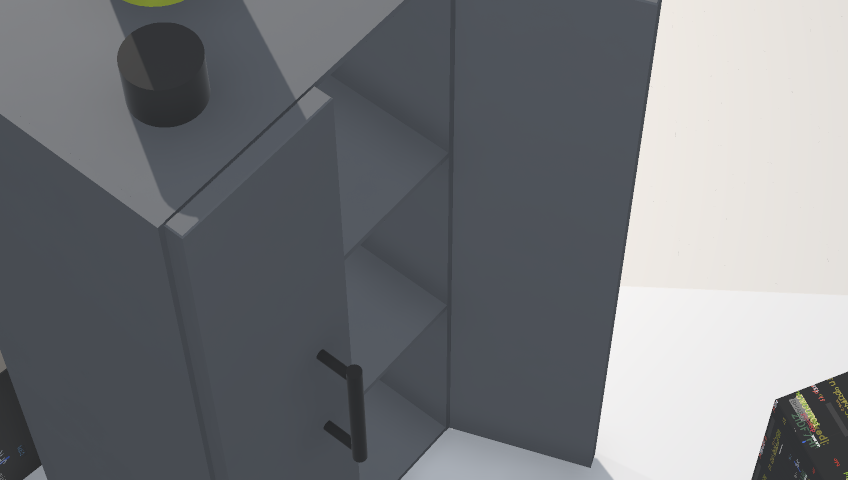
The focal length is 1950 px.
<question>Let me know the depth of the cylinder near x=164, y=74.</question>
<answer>About 1063mm</answer>
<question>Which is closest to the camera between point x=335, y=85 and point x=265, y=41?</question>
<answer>Point x=265, y=41</answer>
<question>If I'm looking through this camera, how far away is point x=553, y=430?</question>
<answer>About 1589mm</answer>
